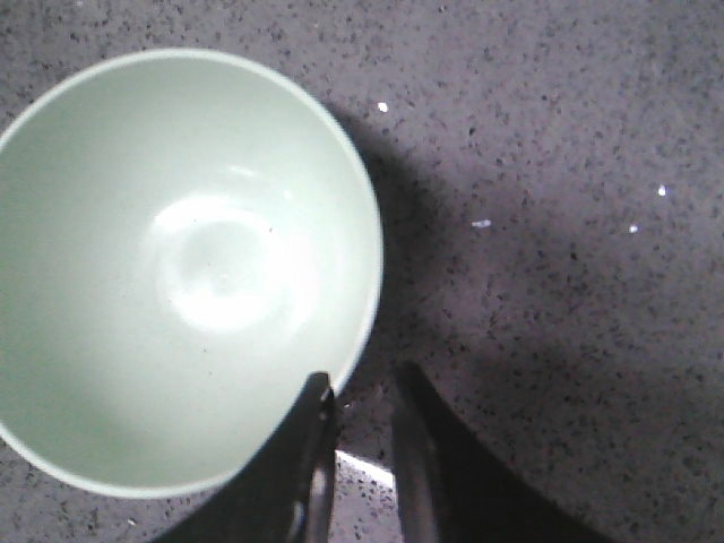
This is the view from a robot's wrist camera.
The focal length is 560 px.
Determine whether the spot at (28, 235) is located at a distance greater than 40 centimetres from the camera. no
So is the spot at (663, 311) further from the camera than 10 centimetres, would you say? yes
Report the point-to-point distance between the spot at (701, 347) and the spot at (501, 411). Use centimeters. approximately 7.1 centimetres
